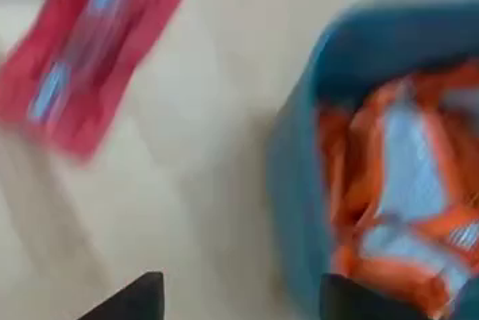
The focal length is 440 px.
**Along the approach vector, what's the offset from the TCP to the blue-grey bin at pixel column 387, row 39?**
8.7 centimeters from the fingertips.

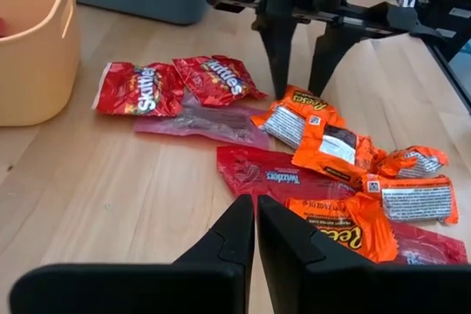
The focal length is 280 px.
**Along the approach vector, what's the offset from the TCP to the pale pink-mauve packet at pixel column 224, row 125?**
14.3 centimeters from the fingertips.

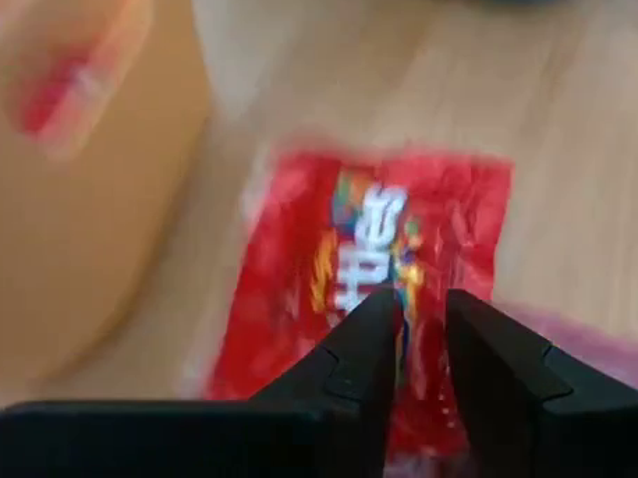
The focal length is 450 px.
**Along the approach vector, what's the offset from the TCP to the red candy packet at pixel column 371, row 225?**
1.8 centimeters from the fingertips.

